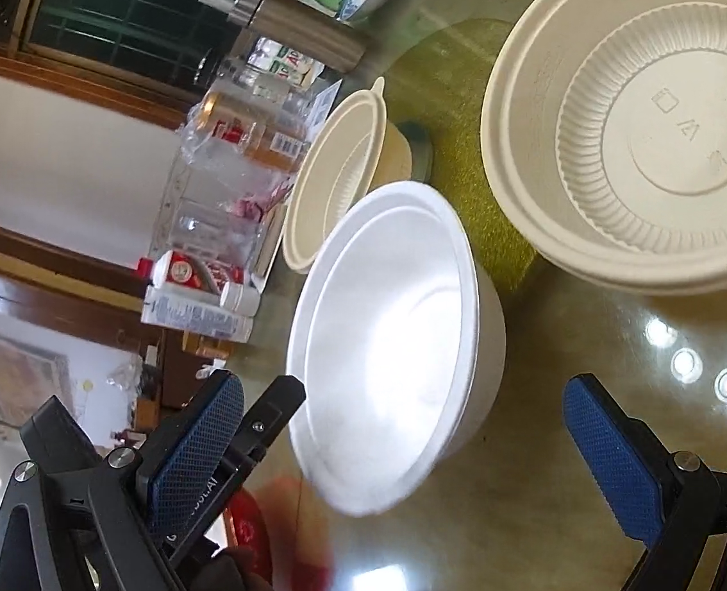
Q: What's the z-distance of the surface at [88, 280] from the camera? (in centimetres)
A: 156.1 cm
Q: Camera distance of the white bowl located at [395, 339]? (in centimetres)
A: 21.8 cm
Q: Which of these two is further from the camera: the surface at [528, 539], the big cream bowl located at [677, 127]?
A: the surface at [528, 539]
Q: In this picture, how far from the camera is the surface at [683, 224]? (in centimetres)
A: 10.2 cm
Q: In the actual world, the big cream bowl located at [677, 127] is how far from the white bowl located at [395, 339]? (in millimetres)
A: 175 mm
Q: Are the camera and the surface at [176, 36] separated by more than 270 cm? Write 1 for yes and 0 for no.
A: 0
